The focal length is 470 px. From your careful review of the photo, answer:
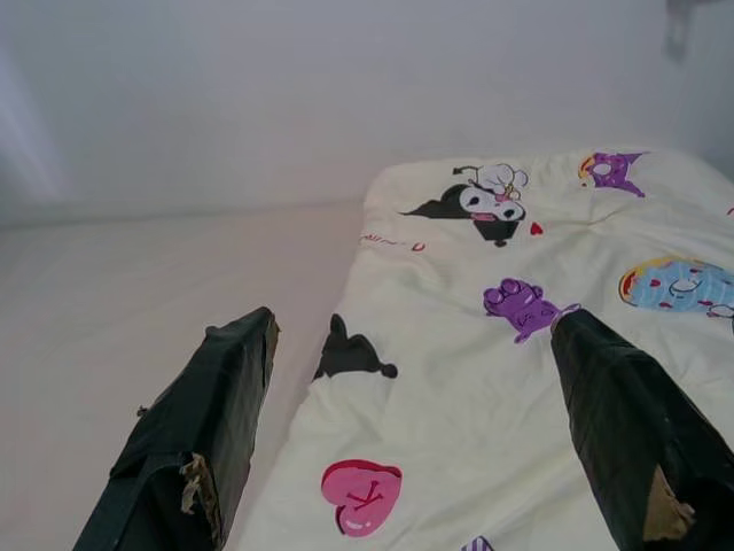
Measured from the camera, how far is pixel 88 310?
0.858 meters

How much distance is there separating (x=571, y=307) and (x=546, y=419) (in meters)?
0.171

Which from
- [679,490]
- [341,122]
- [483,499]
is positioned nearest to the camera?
[679,490]

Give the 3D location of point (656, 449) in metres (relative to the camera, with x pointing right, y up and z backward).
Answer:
(0.042, -0.026, -0.067)

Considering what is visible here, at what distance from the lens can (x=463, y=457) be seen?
415 mm

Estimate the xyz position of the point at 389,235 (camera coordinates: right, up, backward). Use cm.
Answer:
(3.9, 5.7, -77.1)

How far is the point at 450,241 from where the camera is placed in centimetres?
71.9

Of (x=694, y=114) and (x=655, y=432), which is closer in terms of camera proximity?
(x=655, y=432)

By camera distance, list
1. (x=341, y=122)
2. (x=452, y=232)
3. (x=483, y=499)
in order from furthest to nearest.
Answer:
1. (x=341, y=122)
2. (x=452, y=232)
3. (x=483, y=499)

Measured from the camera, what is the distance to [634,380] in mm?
76

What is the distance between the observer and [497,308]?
57.6 cm

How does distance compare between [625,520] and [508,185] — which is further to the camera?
[508,185]

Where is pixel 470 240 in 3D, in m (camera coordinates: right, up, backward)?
(0.161, 0.046, -0.712)

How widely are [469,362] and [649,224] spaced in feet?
1.278

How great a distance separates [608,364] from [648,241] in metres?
0.670

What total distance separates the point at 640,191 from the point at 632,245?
160 millimetres

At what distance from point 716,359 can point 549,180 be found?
1.430 ft

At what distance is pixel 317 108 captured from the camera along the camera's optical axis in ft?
3.084

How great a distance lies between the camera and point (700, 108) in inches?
32.24

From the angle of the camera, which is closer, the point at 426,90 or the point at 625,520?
the point at 625,520

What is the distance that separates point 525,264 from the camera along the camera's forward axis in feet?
2.110

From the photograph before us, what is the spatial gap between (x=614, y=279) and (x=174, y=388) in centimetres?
62.1

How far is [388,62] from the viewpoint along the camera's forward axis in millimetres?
870
